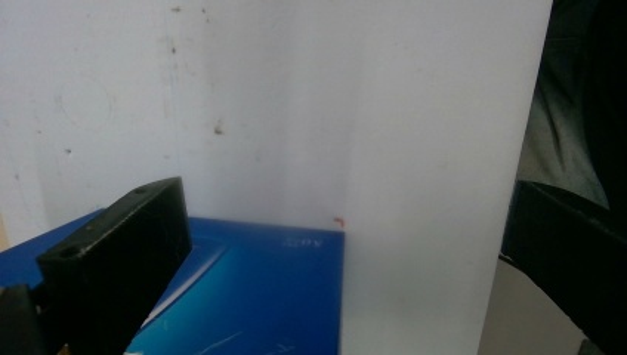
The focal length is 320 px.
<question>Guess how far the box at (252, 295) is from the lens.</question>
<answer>Approx. 20.3 cm</answer>
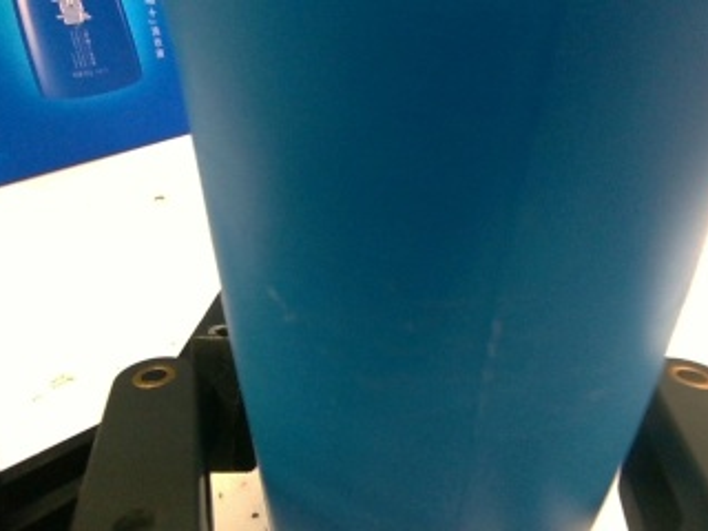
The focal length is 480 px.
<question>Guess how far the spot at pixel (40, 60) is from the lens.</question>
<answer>Approx. 29.3 cm</answer>
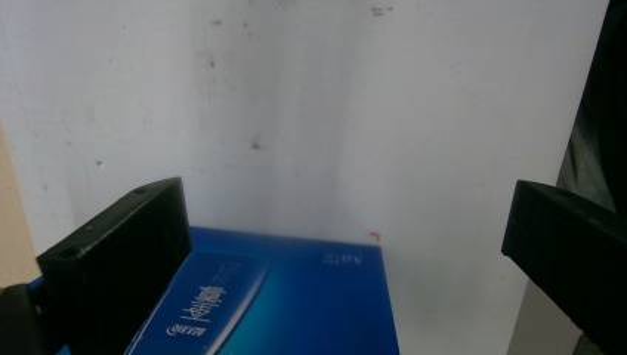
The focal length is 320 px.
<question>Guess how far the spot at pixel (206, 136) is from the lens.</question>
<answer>Approx. 28.5 cm</answer>
